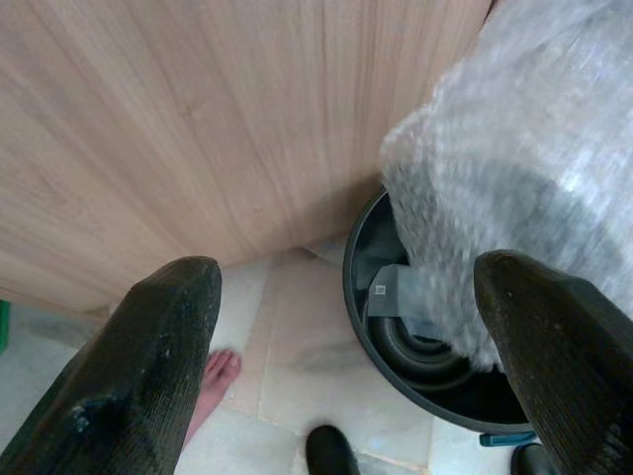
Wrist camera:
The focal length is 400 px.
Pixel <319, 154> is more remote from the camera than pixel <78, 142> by 4.7 inches.
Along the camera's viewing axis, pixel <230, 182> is 15.9 inches out.
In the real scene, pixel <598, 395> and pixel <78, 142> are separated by 12.9 inches, point to point.
